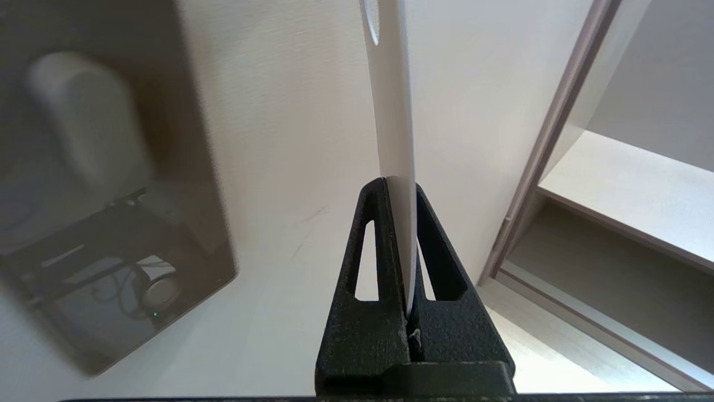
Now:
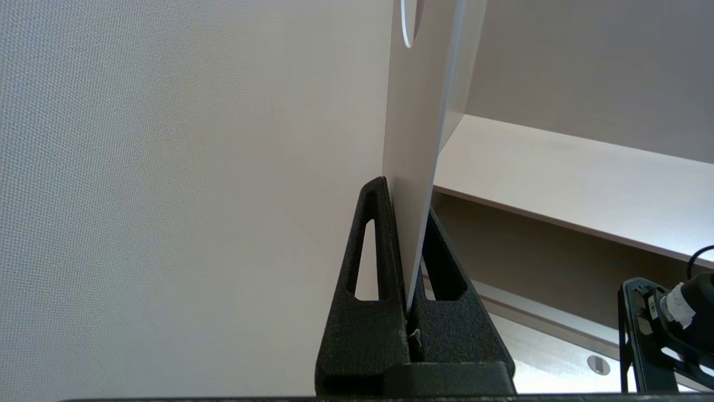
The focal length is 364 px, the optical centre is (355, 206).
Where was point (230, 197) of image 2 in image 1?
[442, 157]
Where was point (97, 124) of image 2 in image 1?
[423, 84]
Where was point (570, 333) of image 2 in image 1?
[660, 365]
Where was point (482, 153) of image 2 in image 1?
[601, 170]
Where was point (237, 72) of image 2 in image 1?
[482, 61]
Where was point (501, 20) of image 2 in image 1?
[651, 40]
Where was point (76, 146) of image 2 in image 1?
[411, 97]
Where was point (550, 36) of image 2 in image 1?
[706, 63]
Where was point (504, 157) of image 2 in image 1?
[624, 177]
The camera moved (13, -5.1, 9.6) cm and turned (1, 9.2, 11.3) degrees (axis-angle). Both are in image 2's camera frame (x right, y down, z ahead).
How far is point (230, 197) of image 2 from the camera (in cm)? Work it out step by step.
In image 1: (442, 157)
Lens distortion: small
Corrected for the turn = (442, 157) rotated by (-1, -9.2, -11.3) degrees = (372, 154)
Parallax in x = 372 - 230 = 142 px
Pixels from centre = 372 - 355 = 17 px
Depth = (focal length · move right - pixels from centre · move ahead) / parallax = (364 · 13 - 17 · 9.6) / 142 = (4732 - 163.2) / 142 = 4568.8 / 142 = 32.2 cm
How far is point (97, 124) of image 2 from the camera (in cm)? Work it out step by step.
In image 1: (423, 84)
Lens distortion: small
Corrected for the turn = (423, 84) rotated by (-1, -9.2, -11.3) degrees = (340, 87)
Parallax in x = 340 - 97 = 243 px
Pixels from centre = 340 - 355 = -15 px
Depth = (focal length · move right - pixels from centre · move ahead) / parallax = (364 · 13 - (-15) · 9.6) / 243 = (4732 - (-144)) / 243 = 4876 / 243 = 20.1 cm
